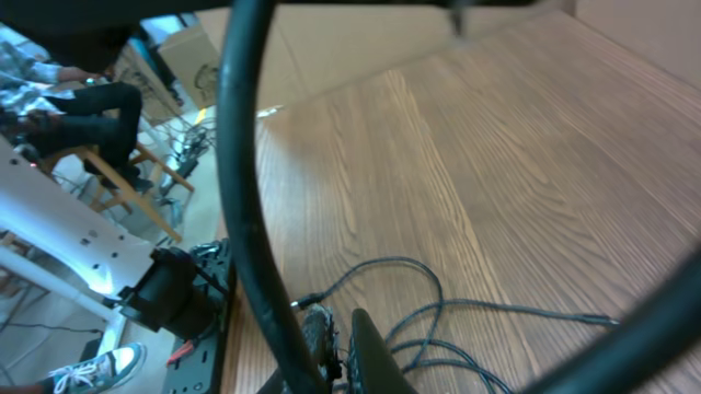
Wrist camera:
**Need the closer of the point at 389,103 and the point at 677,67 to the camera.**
The point at 677,67.

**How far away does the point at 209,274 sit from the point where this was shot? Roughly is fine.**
54 cm.

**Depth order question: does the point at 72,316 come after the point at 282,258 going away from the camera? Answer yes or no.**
Yes.

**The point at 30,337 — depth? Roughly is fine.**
179 cm.

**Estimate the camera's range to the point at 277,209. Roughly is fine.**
64 cm.

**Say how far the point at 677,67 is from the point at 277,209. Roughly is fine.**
68 cm.

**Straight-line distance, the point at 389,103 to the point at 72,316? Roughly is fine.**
201 cm.

